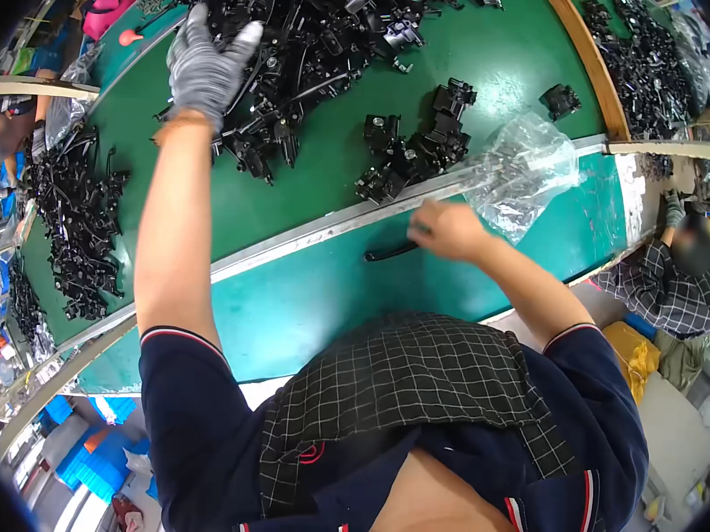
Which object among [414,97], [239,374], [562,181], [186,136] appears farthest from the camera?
[239,374]

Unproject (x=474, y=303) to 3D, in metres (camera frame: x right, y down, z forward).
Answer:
(0.235, 0.075, 0.498)

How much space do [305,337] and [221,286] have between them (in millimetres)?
209

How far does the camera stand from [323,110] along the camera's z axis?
0.427m

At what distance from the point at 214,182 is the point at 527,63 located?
2.209ft

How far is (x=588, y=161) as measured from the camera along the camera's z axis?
1.304 ft

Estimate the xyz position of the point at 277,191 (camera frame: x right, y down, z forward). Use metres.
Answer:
(-0.141, -0.133, 0.466)

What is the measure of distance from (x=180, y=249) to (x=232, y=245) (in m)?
0.316

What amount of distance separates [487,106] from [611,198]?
395 mm

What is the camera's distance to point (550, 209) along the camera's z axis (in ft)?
1.436

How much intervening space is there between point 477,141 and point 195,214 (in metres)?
0.453

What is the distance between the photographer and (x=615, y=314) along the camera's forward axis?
1.291m

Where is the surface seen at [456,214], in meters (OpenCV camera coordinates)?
(0.140, -0.071, 0.353)

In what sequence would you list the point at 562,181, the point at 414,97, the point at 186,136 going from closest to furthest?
the point at 186,136 → the point at 562,181 → the point at 414,97

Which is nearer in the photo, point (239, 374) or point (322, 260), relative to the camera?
point (322, 260)

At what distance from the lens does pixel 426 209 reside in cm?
37.4

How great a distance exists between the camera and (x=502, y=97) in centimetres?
38.9

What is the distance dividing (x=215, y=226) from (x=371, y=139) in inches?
13.14

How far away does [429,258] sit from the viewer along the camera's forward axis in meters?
0.486

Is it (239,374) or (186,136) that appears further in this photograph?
(239,374)

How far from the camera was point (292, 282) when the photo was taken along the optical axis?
51.9cm

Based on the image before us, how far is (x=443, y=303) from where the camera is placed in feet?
1.657

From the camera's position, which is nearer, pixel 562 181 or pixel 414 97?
pixel 562 181
